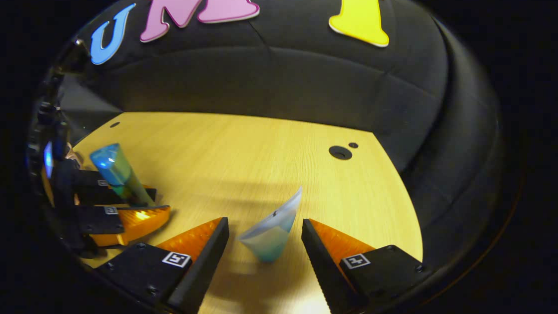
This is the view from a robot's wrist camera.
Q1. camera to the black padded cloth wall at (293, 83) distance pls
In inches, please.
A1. 14.4 in

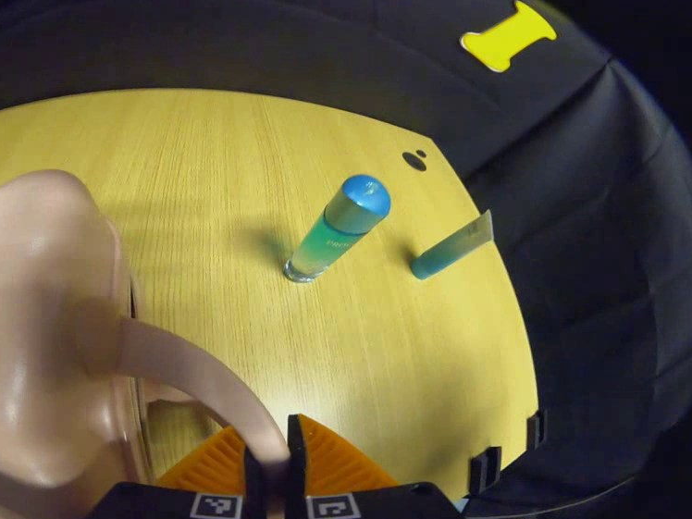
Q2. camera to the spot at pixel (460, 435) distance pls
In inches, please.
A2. 12.4 in

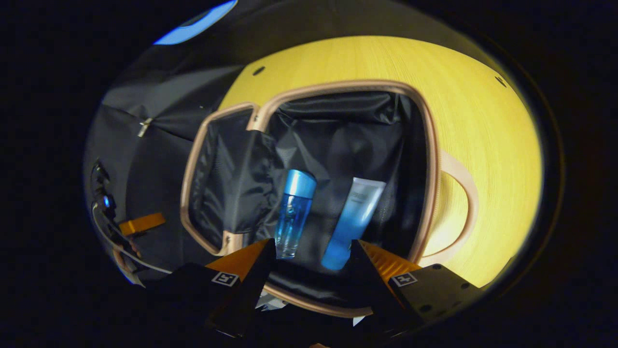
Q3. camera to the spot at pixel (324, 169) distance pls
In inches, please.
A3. 8.7 in

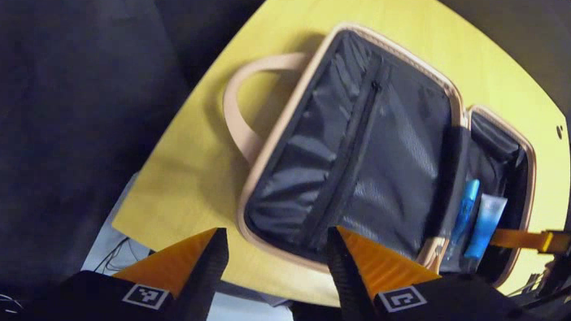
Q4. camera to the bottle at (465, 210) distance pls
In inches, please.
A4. 11.8 in

